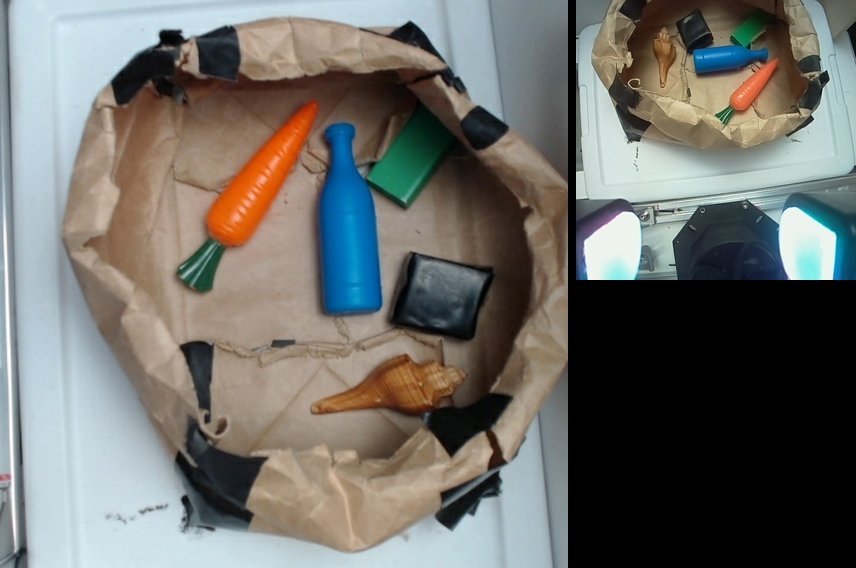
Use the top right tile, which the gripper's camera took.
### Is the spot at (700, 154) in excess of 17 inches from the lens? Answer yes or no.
No.

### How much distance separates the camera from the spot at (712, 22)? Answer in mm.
302 millimeters.

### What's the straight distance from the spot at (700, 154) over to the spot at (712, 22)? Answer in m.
0.209 meters.

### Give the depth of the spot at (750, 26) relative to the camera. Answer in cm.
29.2 centimeters.

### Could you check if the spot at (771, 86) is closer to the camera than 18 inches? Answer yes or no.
Yes.

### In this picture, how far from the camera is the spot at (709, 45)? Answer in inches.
11.8 inches.

